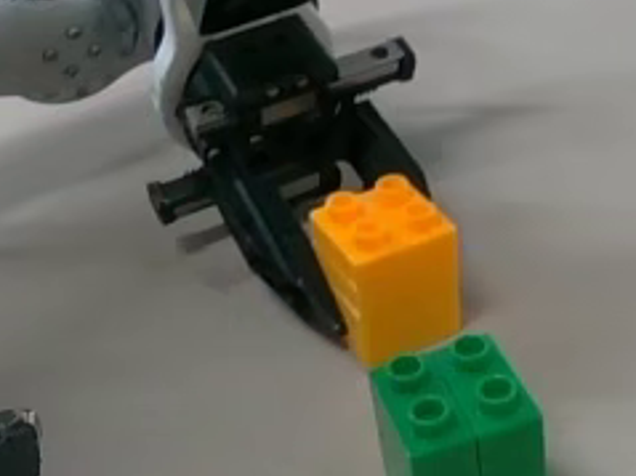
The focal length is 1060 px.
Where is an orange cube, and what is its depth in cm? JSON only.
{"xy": [381, 238], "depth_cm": 27.3}
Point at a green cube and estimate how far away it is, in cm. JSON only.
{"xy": [459, 421], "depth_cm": 22.5}
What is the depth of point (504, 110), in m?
0.396
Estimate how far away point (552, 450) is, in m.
0.259
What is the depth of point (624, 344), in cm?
28.4
